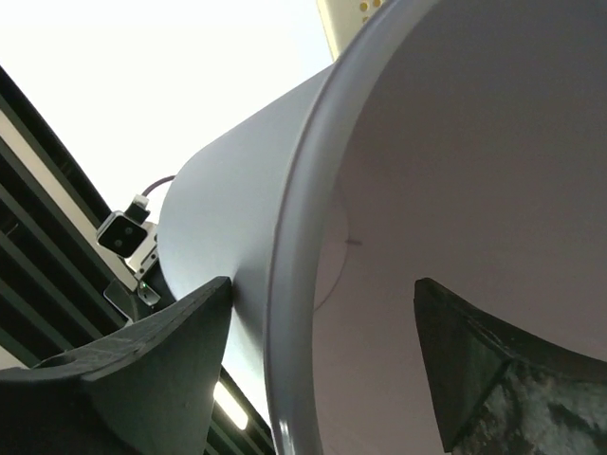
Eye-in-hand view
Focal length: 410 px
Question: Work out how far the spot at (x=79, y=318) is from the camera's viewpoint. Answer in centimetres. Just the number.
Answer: 243.5

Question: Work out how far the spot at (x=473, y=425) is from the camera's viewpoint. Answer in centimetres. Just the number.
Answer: 8.7

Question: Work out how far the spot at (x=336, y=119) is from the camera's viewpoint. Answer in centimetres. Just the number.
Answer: 10.7

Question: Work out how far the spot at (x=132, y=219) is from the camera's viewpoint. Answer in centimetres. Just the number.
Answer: 47.5

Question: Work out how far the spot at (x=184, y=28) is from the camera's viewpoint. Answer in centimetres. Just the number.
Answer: 71.9

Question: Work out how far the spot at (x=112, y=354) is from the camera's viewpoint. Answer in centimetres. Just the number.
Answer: 7.8

